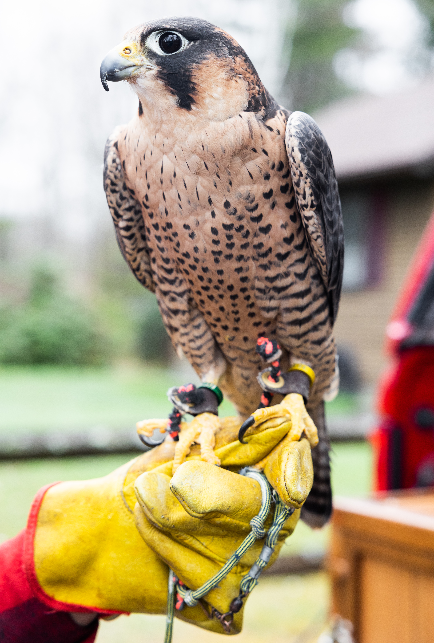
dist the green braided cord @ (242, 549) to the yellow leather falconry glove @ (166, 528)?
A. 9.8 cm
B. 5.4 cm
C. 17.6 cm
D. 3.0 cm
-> B
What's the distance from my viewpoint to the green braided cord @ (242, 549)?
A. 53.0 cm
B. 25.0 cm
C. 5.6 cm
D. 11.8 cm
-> A
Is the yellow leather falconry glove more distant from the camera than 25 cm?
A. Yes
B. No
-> A
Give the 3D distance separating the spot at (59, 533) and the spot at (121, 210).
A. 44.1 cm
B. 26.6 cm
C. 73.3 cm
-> B
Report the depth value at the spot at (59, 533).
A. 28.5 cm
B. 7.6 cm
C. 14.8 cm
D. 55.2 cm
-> D
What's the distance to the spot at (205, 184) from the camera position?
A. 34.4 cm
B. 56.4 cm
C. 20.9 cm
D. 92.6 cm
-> B
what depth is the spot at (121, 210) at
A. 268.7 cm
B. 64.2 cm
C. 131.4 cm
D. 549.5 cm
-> B
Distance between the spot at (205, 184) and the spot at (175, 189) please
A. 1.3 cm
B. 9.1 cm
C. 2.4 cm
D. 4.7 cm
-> C
